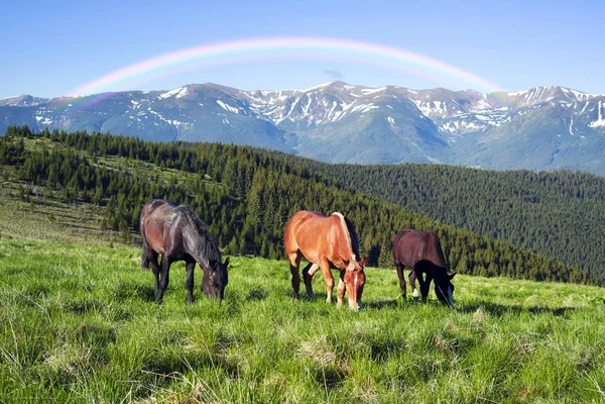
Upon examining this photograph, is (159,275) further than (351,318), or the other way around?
(159,275)

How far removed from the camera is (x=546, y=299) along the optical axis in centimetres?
1650

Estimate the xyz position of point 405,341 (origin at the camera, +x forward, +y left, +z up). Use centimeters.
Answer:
(520, -133, -180)

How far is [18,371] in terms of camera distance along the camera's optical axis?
3461mm

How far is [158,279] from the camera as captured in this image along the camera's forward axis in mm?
10555

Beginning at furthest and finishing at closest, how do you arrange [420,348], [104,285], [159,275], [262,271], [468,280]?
[468,280], [262,271], [159,275], [104,285], [420,348]

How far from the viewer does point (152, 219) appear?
35.7ft

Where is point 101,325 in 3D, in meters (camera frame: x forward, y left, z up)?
(5.49, 2.73, -1.68)

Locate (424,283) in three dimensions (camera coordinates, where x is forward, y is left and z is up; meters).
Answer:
(12.67, -3.81, -2.54)

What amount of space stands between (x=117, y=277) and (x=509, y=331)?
8555 millimetres

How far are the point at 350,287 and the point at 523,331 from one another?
10.1 ft

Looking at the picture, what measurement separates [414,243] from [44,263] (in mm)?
11765

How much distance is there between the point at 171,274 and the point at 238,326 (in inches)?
327

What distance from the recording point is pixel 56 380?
3.50 m

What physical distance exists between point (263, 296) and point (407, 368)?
5.95 m

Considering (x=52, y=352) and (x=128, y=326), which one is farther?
(x=128, y=326)

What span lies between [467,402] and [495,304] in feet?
29.5

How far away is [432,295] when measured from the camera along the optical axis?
13.9 metres

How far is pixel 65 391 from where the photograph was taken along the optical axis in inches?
129

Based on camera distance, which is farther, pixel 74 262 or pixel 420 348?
pixel 74 262

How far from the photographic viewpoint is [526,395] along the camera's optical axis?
4.04 m

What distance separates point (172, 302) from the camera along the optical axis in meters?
8.43

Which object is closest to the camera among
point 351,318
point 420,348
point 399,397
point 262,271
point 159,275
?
point 399,397
